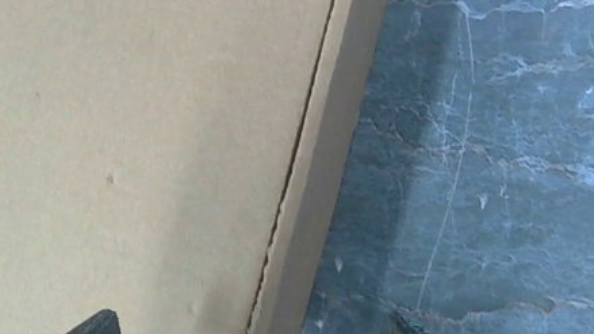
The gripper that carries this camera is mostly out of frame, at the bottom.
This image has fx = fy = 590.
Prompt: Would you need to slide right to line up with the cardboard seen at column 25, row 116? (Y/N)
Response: N.

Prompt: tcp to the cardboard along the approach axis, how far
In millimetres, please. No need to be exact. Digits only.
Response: 80

